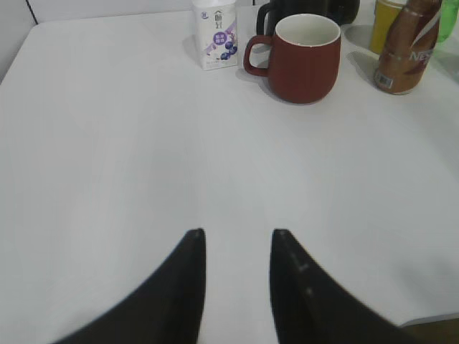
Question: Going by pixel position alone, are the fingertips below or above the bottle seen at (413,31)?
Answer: Below

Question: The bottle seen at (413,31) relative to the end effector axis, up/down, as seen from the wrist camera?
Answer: Up 0.067 m

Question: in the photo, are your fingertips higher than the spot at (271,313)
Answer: Yes

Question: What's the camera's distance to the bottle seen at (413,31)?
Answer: 0.407 m

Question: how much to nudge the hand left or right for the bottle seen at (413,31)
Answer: Right 0.205 m

